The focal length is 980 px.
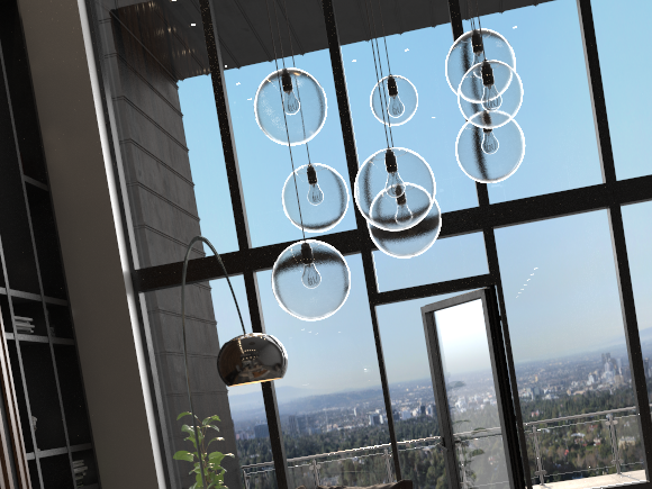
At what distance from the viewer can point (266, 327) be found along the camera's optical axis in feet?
23.5

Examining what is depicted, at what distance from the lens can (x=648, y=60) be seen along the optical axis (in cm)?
704

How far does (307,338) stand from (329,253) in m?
4.22

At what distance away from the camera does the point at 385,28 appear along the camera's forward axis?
732 cm

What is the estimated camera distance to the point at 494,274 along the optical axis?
688 centimetres

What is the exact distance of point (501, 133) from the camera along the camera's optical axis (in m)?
3.43

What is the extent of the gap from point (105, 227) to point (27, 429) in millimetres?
1712

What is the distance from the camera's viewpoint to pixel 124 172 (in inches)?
294

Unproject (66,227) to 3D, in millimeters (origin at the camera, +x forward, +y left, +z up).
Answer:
(7176, 1844, 110)

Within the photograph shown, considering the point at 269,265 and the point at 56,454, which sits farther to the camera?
the point at 269,265

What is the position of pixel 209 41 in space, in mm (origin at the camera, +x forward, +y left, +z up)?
(7378, 821, 1401)

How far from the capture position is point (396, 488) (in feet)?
16.4

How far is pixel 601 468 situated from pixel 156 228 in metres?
3.63

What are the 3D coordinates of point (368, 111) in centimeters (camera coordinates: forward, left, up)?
(726, -30, 91)

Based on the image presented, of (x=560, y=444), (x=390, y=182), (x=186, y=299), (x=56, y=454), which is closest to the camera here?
(x=390, y=182)

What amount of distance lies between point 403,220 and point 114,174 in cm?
477

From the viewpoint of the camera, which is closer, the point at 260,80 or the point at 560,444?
the point at 560,444

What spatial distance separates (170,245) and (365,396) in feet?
5.93

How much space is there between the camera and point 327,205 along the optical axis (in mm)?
3516

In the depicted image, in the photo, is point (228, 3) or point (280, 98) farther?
point (228, 3)

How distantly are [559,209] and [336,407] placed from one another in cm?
206

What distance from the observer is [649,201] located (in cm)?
691

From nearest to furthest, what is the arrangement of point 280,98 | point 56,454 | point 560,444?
point 280,98 → point 56,454 → point 560,444
